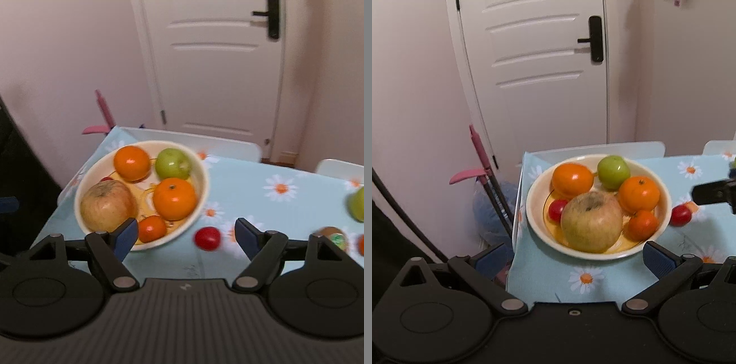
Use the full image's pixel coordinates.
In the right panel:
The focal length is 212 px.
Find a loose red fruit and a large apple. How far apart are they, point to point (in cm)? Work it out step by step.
Loose red fruit: at (680, 215), depth ≈ 26.8 cm
Large apple: at (592, 222), depth ≈ 21.4 cm
Gap in the image plane ≈ 12.9 cm
Depth gap = 26.8 - 21.4 = 5.4 cm
Total distance = sqrt(gap in the image plane^2 + depth gap^2) = sqrt(12.9^2 + 5.4^2) = 14.0 cm
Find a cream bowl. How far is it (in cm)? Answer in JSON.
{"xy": [663, 198], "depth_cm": 27.7}
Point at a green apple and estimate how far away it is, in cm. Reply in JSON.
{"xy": [613, 171], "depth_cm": 30.5}
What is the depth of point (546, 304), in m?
0.061
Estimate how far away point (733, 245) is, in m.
0.240
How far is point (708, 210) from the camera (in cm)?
29.3
